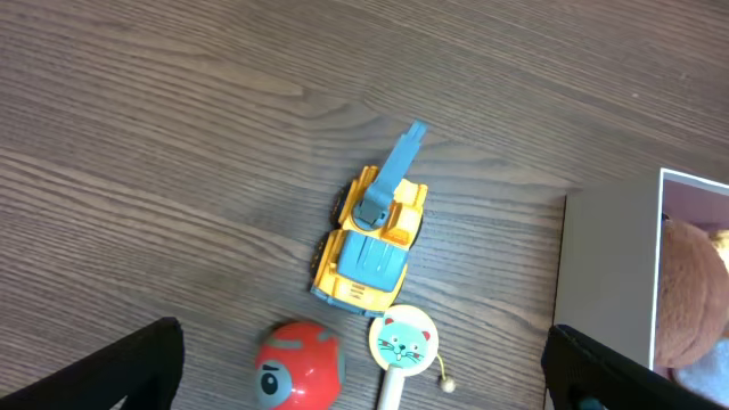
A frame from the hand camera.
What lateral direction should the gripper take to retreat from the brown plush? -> left
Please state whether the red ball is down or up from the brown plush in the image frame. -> down
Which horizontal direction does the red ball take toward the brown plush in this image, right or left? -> right
